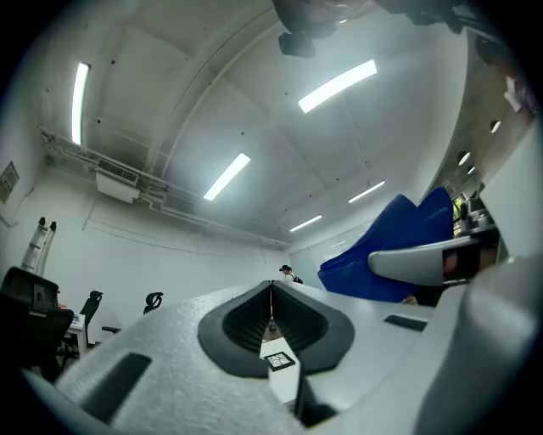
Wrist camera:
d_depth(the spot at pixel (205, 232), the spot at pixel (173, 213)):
93 centimeters.
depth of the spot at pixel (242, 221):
439 centimeters.
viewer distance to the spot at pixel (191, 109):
151 centimeters.
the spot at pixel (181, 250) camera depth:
266 centimeters.
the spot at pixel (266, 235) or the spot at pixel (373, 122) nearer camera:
The spot at pixel (373, 122).
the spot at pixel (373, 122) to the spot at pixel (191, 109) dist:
396 centimeters.
